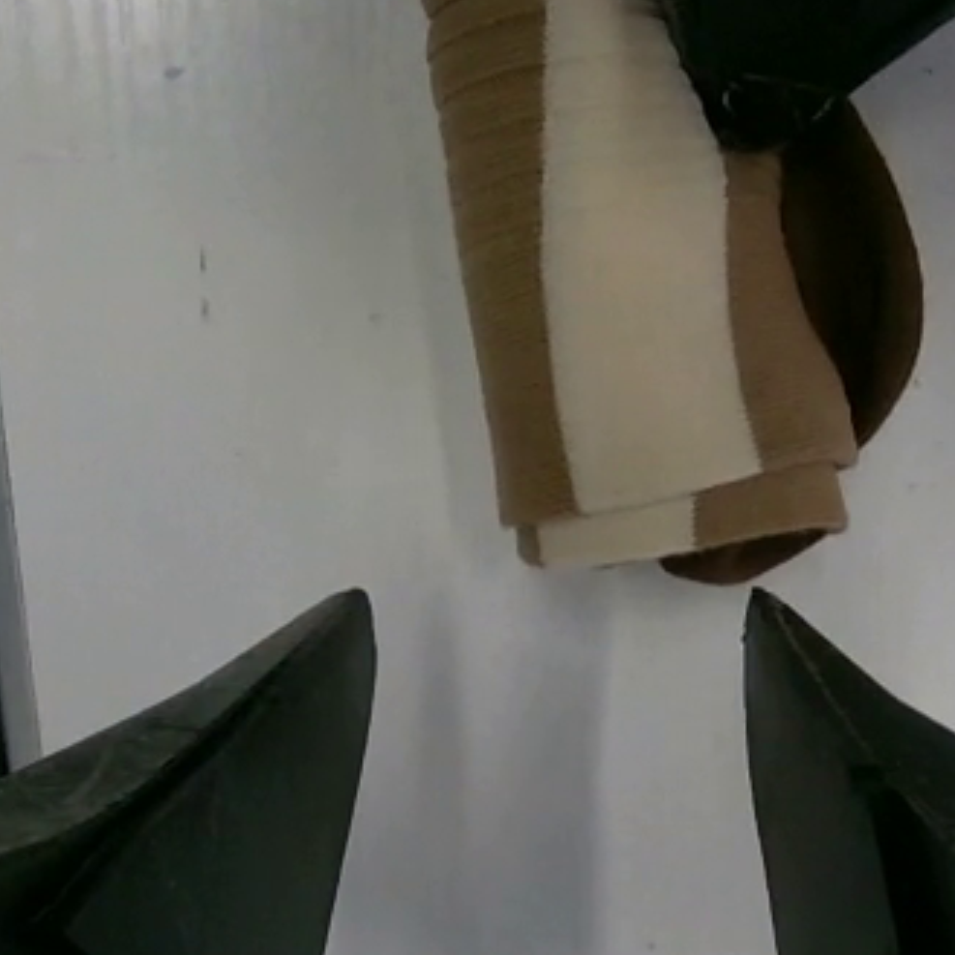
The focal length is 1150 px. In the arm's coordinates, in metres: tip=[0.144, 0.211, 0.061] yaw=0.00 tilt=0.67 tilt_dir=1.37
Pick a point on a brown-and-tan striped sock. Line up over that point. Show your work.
Brown-and-tan striped sock: at (666, 402)
Where the gripper would land: (544, 592)
Gap right in the picture ≈ 0.016 m
Gap up in the picture ≈ 0.028 m
Picture right, in the arm's axes = (cos(yaw), sin(yaw)) = (cos(0.00), sin(0.00)) = (1.000, 0.000)
Picture up, in the arm's axes = (-sin(yaw), cos(yaw)) = (0.000, 1.000)
Move = gap right × picture right + gap up × picture up = 0.016 × (1.000, 0.000) + 0.028 × (0.000, 1.000) = (0.016, 0.028) m
Goal = tip + move = (0.144, 0.211) + (0.016, 0.028) = (0.160, 0.239) m
Length of the move = √(0.016² + 0.028²) = 0.032 m
Lined up before moving (within 0.02 m)? 0.032 ≥ 0.02, so no
